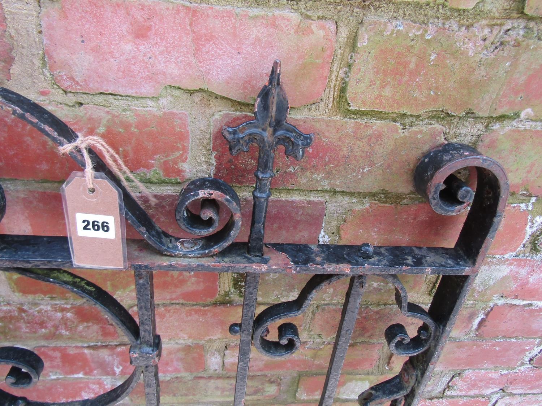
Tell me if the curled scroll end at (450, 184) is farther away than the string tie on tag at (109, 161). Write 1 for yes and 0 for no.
1

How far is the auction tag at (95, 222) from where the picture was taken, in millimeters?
around 388 millimeters

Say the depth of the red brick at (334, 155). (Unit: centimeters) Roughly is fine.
around 49 centimeters

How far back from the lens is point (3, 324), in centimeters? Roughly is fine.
around 56 centimeters

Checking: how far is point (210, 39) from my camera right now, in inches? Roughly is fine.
around 17 inches

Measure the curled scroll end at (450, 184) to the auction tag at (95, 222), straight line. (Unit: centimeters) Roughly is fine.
around 32 centimeters

